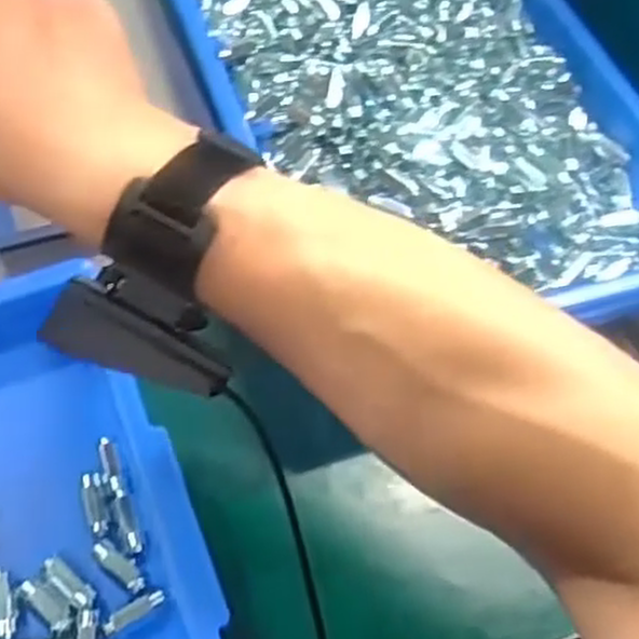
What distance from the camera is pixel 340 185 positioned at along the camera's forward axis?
0.468m

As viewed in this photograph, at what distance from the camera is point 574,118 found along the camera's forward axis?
52.0 centimetres

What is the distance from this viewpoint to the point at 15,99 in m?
0.293

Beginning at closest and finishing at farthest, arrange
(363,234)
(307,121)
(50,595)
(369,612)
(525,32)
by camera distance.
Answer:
1. (363,234)
2. (50,595)
3. (369,612)
4. (307,121)
5. (525,32)

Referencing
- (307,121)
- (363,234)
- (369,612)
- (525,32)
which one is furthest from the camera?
(525,32)

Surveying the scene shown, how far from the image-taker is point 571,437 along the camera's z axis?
0.840 feet

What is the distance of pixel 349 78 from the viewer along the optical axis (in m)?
0.477

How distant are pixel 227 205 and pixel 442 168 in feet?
0.694

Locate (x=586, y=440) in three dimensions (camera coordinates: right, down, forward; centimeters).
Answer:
(7.8, 3.5, 25.5)

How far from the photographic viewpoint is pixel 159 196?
28.0cm

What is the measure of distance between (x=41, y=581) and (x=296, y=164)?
244 mm

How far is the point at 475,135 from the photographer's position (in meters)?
0.464

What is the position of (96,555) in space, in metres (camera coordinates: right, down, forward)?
(-0.100, 0.104, 0.389)

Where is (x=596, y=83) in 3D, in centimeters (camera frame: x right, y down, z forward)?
(17.3, -14.7, 51.7)

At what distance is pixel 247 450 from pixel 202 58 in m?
0.227

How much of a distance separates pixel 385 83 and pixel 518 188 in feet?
0.316

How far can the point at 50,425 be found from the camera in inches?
16.40

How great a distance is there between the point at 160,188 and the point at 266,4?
0.266 m

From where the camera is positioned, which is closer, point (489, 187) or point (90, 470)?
point (90, 470)

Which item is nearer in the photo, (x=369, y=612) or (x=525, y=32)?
(x=369, y=612)

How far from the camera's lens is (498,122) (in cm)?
48.3

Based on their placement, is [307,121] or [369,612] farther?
[307,121]

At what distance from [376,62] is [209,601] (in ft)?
0.982
